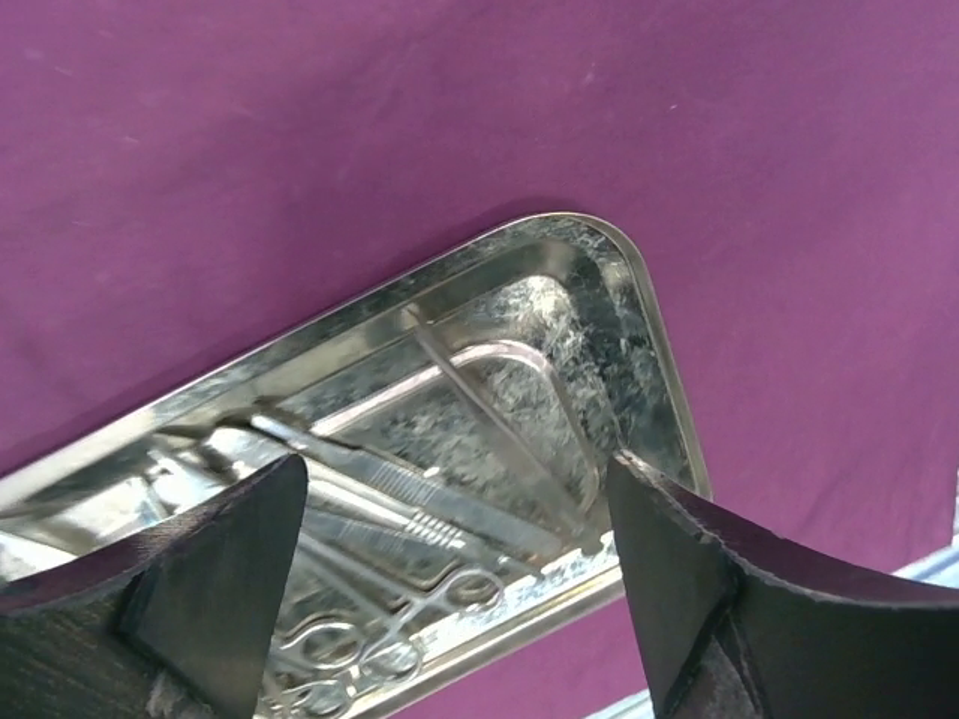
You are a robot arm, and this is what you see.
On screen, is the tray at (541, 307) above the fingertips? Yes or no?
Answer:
Yes.
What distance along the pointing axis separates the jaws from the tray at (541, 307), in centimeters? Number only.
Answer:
5.8
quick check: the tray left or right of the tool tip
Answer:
right
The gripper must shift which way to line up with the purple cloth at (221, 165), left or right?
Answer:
left
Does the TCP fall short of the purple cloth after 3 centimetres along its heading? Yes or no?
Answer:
Yes.
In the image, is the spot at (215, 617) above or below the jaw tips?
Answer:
Below.
